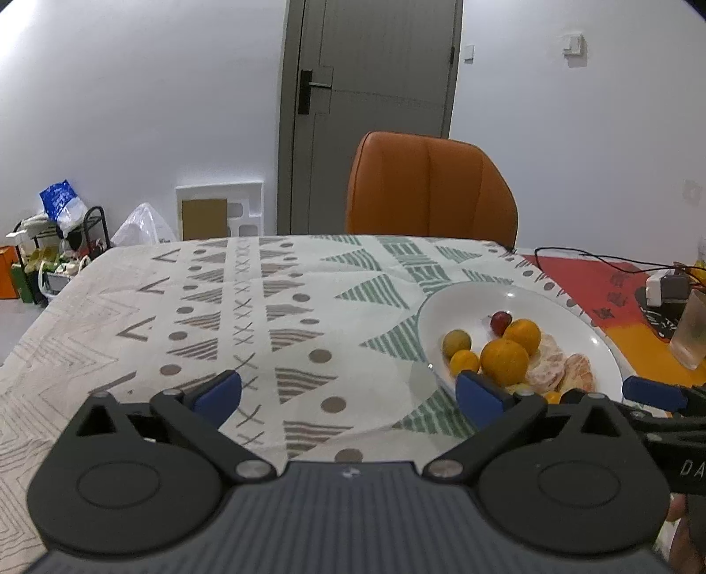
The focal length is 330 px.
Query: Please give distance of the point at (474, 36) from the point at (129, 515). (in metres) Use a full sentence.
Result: Going straight from the point at (474, 36) to the point at (129, 515) covers 1.85 meters.
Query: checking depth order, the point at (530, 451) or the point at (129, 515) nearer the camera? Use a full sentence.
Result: In this photo, of the point at (530, 451) and the point at (129, 515), the one closer to the camera is the point at (129, 515).
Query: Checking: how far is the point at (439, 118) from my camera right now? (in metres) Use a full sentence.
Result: The distance between the lens and the point at (439, 118) is 1.53 meters.
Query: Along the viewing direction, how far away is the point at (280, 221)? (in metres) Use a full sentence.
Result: The distance from the camera to the point at (280, 221) is 1.66 meters.
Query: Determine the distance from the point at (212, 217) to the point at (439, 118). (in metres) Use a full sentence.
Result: In the real scene, the point at (212, 217) and the point at (439, 118) are separated by 1.29 meters, point to point.
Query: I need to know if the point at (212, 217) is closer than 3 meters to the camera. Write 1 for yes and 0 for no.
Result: 1
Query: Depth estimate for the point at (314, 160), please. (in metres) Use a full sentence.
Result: Seen from the camera, the point at (314, 160) lies at a depth of 1.53 meters.
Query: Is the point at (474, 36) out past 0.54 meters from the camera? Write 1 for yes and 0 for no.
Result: 1
